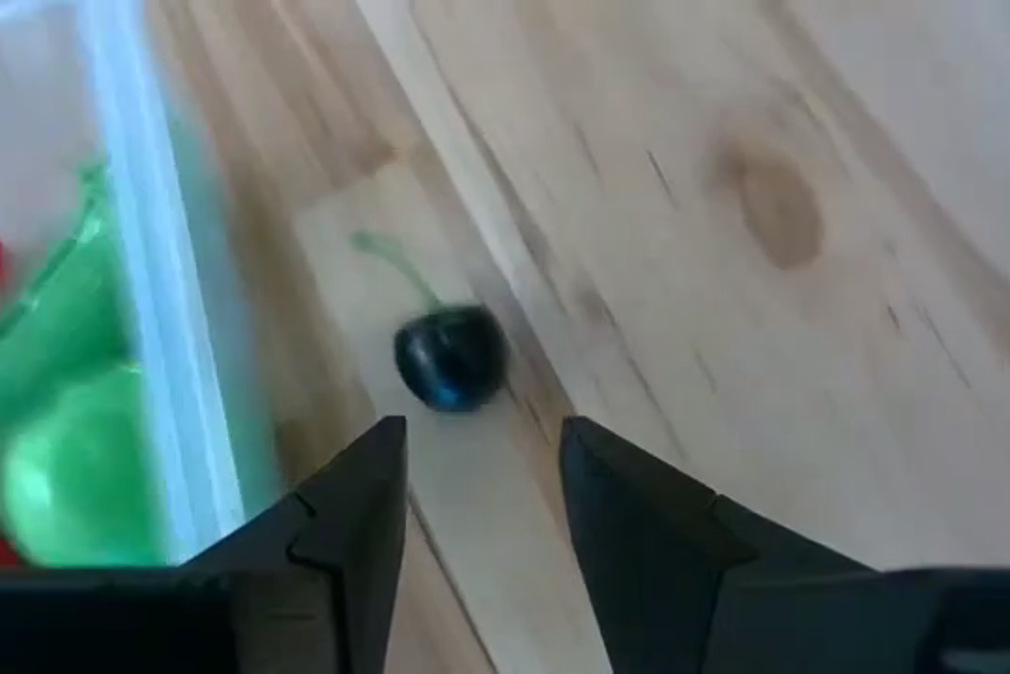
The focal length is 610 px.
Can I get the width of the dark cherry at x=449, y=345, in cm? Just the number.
2.6
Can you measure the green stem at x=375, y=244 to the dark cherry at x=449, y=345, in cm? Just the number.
3.8
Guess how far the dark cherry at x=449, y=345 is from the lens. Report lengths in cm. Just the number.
13.7
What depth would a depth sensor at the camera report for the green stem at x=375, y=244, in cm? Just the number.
15.7
